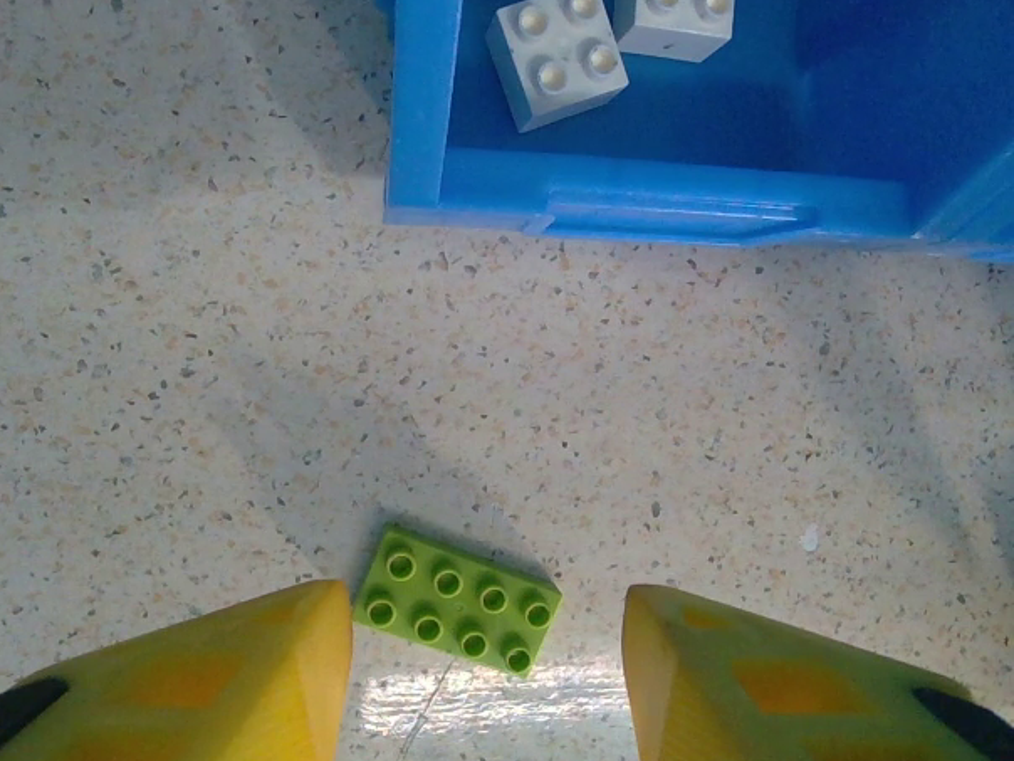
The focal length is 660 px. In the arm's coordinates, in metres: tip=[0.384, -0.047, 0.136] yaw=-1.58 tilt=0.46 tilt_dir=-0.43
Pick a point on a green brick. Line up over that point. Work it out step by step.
Green brick: pixel (437, 597)
Spot straight below the gripper: (412, 464)
Gap right in the picture ~ 0.006 m
Gap up in the picture ~ -0.042 m
Picture right, in the arm's axes = (cos(yaw), sin(yaw)) = (cos(-1.58), sin(-1.58)) = (-0.009, -1.000)
Picture up, in the arm's axes = (-sin(yaw), cos(yaw)) = (1.000, -0.009)
Move = gap right * picture right + gap up * picture up = 0.006 * (-0.009, -1.000) + (-0.042) * (1.000, -0.009) = (-0.042, -0.006) m
Goal = tip + move = (0.384, -0.047) + (-0.042, -0.006) = (0.342, -0.053) m
Distance to move = sqrt((-0.042)**2 + (-0.006)**2) = 0.042 m
Lined up to begin with (within 0.02 m)? 0.042 >= 0.02, so no
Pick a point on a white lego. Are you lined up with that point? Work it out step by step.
White lego: pixel (553, 47)
Spot straight below the gripper: (412, 464)
Gap right in the picture ~ 0.039 m
Gap up in the picture ~ 0.124 m
Picture right, in the arm's axes = (cos(yaw), sin(yaw)) = (cos(-1.58), sin(-1.58)) = (-0.009, -1.000)
Picture up, in the arm's axes = (-sin(yaw), cos(yaw)) = (1.000, -0.009)
Move = gap right * picture right + gap up * picture up = 0.039 * (-0.009, -1.000) + 0.124 * (1.000, -0.009) = (0.124, -0.040) m
Goal = tip + move = (0.384, -0.047) + (0.124, -0.040) = (0.508, -0.087) m
Distance to move = sqrt(0.124**2 + (-0.040)**2) = 0.130 m
Lined up (within 0.02 m)? 0.130 >= 0.02, so no
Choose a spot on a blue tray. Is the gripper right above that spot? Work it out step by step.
Blue tray: pixel (848, 120)
Spot straight below the gripper: (412, 464)
Gap right in the picture ~ 0.124 m
Gap up in the picture ~ 0.104 m
Picture right, in the arm's axes = (cos(yaw), sin(yaw)) = (cos(-1.58), sin(-1.58)) = (-0.009, -1.000)
Picture up, in the arm's axes = (-sin(yaw), cos(yaw)) = (1.000, -0.009)
Move = gap right * picture right + gap up * picture up = 0.124 * (-0.009, -1.000) + 0.104 * (1.000, -0.009) = (0.103, -0.125) m
Goal = tip + move = (0.384, -0.047) + (0.103, -0.125) = (0.487, -0.172) m
Distance to move = sqrt(0.103**2 + (-0.125)**2) = 0.162 m
Lined up (within 0.02 m)? 0.162 >= 0.02, so no
